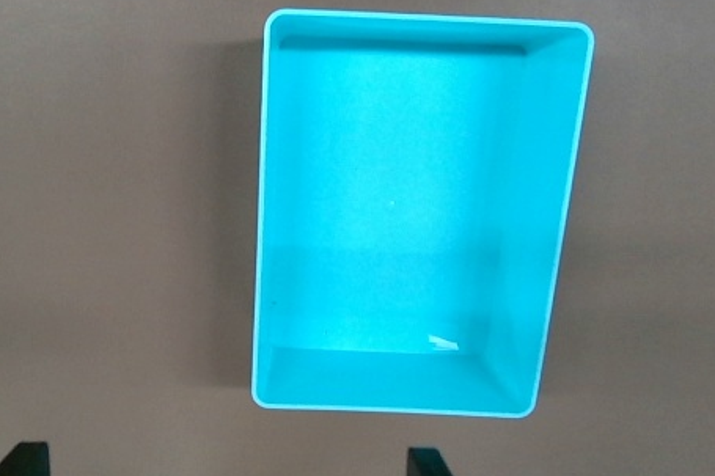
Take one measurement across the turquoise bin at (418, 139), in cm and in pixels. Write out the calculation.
Physical size ~ 26.6 cm
Opposite edges: (259, 207), (564, 219)
Size in pixels = sqrt((564 - 259)**2 + (219 - 207)**2) = 305 px
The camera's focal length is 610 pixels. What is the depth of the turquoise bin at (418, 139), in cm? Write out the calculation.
Depth = focal length * physical size / size in pixels = 610 * 26.6 / 305 = 53.2 cm
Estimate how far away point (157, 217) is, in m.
0.590
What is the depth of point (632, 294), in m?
0.601
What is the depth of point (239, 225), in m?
0.590
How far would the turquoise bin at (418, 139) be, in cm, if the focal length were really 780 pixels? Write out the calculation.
Depth = focal length * physical size / size in pixels = 780 * 26.6 / 305 = 68.0 cm
